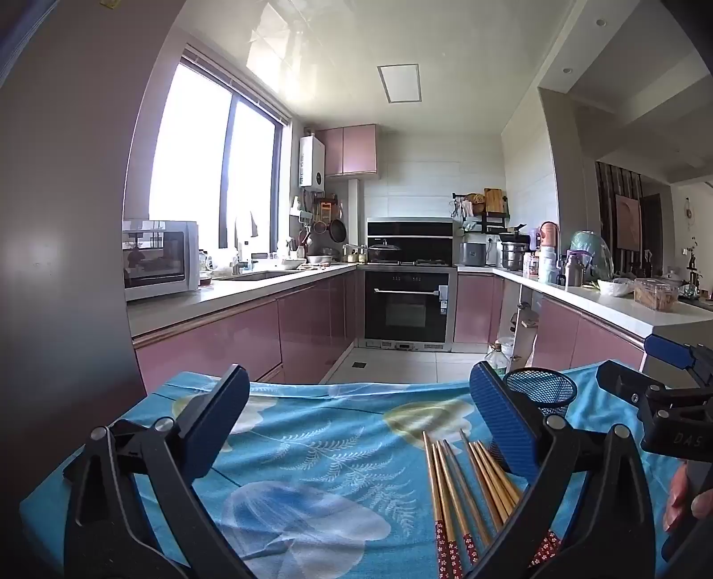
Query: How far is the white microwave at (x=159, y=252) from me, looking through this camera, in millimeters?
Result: 715 mm
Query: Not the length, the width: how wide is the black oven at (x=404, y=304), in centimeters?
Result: 75.8 cm
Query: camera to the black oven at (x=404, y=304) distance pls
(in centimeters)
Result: 248.7 cm
